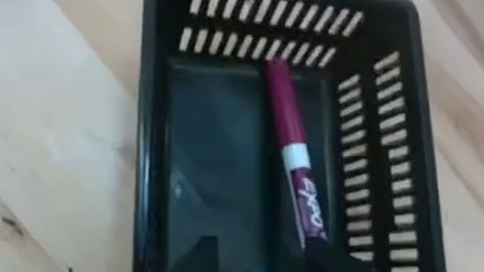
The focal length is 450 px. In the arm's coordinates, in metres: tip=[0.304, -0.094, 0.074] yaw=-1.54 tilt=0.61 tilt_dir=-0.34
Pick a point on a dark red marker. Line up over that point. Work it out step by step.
Dark red marker: at (289, 159)
Going straight down, the gripper lands at: (192, 258)
Offset right in the image ≈ 0.037 m
Offset up in the image ≈ 0.042 m
Image right, in the arm's axes = (cos(yaw), sin(yaw)) = (cos(-1.54), sin(-1.54)) = (0.031, -1.000)
Image up, in the arm's axes = (-sin(yaw), cos(yaw)) = (1.000, 0.031)
Move = offset right · image right + offset up · image up = 0.037 · (0.031, -1.000) + 0.042 · (1.000, 0.031) = (0.043, -0.036) m
New position = tip + move = (0.304, -0.094) + (0.043, -0.036) = (0.347, -0.130) m
Distance to move = √(0.043² + (-0.036)²) = 0.056 m
Lined up before moving (within 0.02 m)? 0.056 ≥ 0.02, so no
